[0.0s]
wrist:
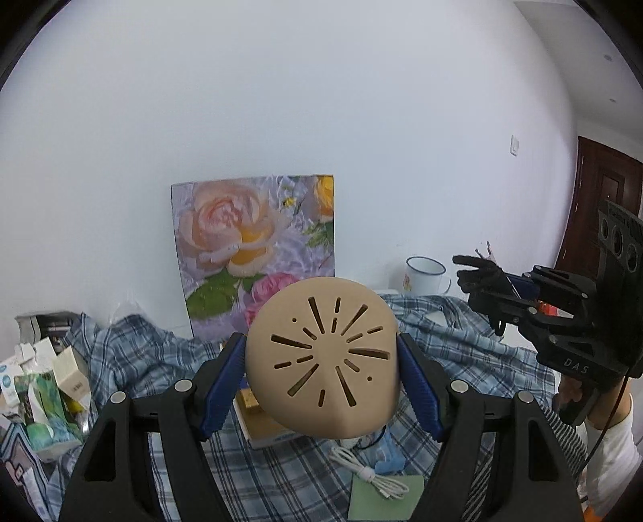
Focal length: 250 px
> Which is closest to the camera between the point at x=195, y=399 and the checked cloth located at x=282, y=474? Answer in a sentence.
The point at x=195, y=399 is closest.
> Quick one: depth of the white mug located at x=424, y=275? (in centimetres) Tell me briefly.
55.0 centimeters, roughly.
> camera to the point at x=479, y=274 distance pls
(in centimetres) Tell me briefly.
About 16.4 centimeters.
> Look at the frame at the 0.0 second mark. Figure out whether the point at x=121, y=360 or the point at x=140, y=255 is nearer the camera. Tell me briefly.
Looks like the point at x=121, y=360.
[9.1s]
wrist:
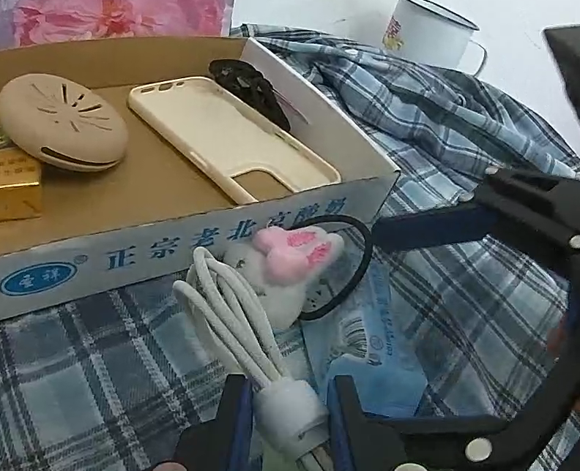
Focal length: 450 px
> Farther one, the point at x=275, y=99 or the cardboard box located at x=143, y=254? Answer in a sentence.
The point at x=275, y=99 lies farther out.
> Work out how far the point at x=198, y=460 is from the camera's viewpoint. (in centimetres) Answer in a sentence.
The depth is 8.1 centimeters.
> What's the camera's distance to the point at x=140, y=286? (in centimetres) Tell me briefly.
Looks like 18.8 centimeters.
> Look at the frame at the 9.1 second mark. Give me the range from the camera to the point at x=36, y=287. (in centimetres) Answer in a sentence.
The camera is 15.1 centimeters from the point at x=36, y=287.
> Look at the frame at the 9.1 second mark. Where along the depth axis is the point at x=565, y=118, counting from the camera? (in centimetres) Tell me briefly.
Maybe 110.8 centimeters.
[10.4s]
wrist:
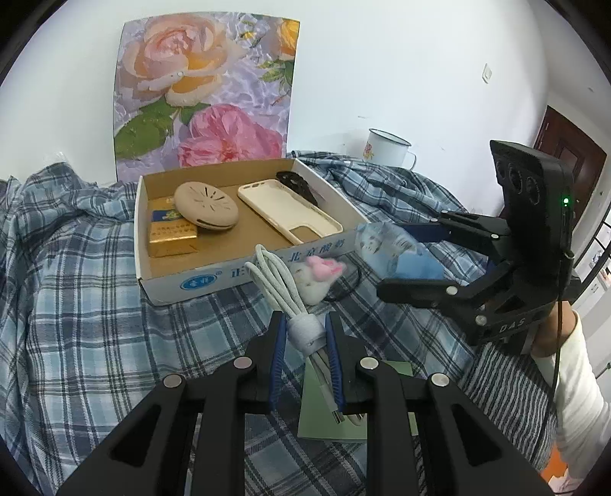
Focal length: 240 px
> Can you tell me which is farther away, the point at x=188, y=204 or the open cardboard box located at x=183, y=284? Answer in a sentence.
The point at x=188, y=204 is more distant.
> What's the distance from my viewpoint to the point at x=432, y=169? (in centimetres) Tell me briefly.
81.0 centimeters from the camera.
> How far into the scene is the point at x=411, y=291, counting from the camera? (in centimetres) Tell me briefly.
Estimated at 13.5 centimeters.
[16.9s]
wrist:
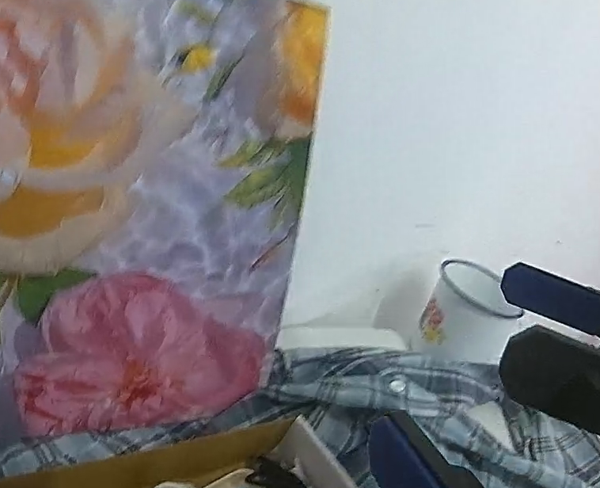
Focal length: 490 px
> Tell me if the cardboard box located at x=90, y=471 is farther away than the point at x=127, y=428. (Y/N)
N
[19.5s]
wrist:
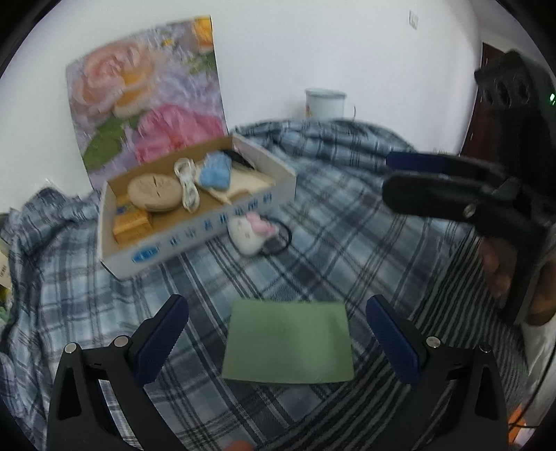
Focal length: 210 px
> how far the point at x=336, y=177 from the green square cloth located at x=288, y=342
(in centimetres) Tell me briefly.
About 24.6 centimeters, straight-line.
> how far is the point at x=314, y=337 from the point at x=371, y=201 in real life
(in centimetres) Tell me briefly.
Best guess: 19.8 centimeters.
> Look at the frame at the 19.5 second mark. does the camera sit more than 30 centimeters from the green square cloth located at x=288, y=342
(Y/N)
N
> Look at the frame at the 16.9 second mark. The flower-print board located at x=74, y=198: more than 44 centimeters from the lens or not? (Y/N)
N
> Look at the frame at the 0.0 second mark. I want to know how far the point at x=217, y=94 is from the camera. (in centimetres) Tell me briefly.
Approximately 31.7 centimeters.
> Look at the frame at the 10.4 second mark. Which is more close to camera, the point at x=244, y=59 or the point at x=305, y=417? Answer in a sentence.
The point at x=305, y=417 is closest.
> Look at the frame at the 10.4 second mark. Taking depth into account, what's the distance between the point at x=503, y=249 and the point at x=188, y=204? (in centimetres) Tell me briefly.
About 28.7 centimeters, straight-line.
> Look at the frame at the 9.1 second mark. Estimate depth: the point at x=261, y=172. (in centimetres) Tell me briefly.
Somewhere near 27.0 centimeters.
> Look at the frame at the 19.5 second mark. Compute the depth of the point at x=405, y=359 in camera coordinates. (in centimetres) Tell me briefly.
6.1 centimeters, roughly.
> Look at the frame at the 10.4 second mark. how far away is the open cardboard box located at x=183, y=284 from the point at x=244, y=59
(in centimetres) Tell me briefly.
About 34.0 centimeters apart.
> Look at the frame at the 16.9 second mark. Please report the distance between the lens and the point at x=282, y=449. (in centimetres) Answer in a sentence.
Its depth is about 32.0 centimeters.
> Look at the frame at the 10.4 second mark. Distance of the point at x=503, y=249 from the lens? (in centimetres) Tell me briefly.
13.5 centimeters.
